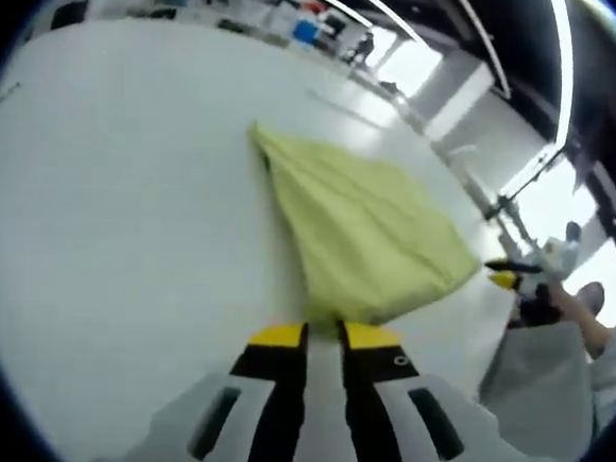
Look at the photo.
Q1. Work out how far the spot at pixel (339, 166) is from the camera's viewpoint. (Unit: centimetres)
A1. 25.2 centimetres

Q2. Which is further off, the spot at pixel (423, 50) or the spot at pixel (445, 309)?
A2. the spot at pixel (423, 50)

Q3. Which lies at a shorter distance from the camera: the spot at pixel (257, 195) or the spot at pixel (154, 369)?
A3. the spot at pixel (154, 369)

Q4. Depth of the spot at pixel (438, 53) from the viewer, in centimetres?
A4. 315.0 centimetres

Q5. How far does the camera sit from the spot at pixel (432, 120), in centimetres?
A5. 350.6 centimetres

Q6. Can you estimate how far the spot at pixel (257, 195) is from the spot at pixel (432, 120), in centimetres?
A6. 463.3 centimetres

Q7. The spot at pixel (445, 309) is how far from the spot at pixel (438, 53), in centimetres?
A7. 559.6 centimetres

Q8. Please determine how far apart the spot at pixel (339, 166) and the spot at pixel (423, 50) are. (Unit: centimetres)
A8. 579.9 centimetres

